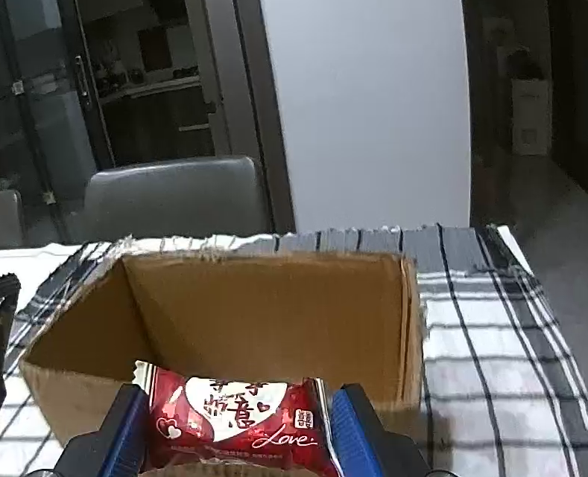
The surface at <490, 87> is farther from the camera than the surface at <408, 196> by 5.6 feet.
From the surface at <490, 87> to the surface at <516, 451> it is 11.3 feet.
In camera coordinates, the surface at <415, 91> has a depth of 4.3 feet.
